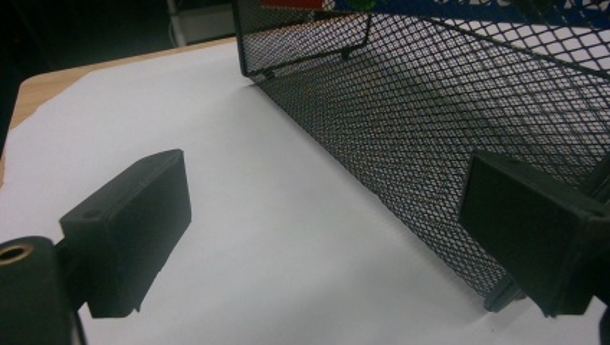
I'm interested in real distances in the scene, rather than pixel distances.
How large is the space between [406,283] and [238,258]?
97 millimetres

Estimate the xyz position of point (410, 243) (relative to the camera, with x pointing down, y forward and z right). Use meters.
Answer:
(0.044, 0.191, 0.065)

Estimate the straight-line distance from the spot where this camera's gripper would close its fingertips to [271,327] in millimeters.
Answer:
96

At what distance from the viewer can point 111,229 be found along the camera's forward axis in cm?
6.1

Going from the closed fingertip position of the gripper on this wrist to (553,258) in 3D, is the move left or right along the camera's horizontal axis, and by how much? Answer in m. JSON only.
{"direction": "right", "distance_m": 0.050}

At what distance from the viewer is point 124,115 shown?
0.305 m

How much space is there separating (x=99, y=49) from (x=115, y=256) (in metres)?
1.612

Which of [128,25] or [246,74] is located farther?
[128,25]

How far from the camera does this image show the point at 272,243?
0.630 feet

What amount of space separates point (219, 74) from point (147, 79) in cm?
8.3

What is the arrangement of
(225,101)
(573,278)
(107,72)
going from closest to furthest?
(573,278) → (225,101) → (107,72)

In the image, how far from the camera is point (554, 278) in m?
0.068

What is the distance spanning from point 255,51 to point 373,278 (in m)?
0.260

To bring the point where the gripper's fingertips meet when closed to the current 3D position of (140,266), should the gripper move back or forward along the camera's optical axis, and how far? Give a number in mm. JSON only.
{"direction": "back", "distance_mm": 37}

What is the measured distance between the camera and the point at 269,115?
0.998 ft

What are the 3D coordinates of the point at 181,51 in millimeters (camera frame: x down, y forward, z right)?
(-170, 434, -172)

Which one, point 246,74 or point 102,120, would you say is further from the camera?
point 246,74

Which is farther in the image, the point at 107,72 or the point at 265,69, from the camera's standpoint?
the point at 107,72

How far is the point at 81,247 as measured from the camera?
2.39 inches

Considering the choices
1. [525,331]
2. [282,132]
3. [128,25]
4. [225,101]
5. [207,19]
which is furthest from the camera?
[207,19]

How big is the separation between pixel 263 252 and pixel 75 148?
0.201 metres

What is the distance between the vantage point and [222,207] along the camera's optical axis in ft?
0.704

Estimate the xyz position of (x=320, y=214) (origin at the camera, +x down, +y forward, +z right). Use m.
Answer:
(0.028, 0.209, 0.010)

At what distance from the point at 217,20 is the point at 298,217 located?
1752 millimetres

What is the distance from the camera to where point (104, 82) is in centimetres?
36.1

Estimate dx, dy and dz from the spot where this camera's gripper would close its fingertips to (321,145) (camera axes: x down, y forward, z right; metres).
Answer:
(-0.018, 0.159, 0.009)

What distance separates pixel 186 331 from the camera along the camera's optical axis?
0.153 meters
